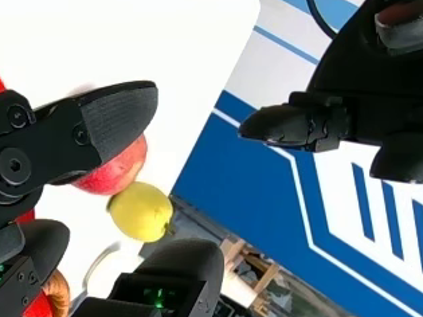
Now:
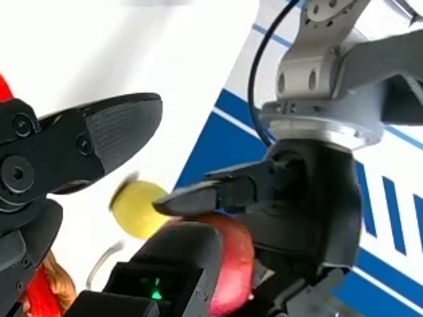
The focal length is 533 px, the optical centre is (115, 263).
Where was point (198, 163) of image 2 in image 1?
[196, 164]
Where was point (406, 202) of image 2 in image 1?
[404, 207]
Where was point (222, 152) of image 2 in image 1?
[222, 153]
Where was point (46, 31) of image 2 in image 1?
[45, 32]
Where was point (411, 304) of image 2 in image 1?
[407, 308]
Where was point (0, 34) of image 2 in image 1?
out of view
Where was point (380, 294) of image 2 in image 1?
[377, 299]
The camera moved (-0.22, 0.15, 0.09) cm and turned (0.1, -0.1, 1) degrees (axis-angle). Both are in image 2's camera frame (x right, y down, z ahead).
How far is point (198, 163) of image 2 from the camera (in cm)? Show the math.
Match in image 1: (196, 164)
Lens distortion: small
Corrected for the turn = (196, 164) rotated by (-0.1, 0.1, -1) degrees = (195, 164)
Disparity in x = 195 - 198 = -3 px, too small to triangulate
Estimated depth ~ 122.8 cm
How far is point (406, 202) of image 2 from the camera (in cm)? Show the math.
Match in image 1: (404, 207)
Lens distortion: small
Corrected for the turn = (404, 207) rotated by (-0.1, 0.1, -1) degrees = (404, 203)
Disparity in x = 404 - 406 = -2 px, too small to triangulate
Estimated depth ~ 105.6 cm
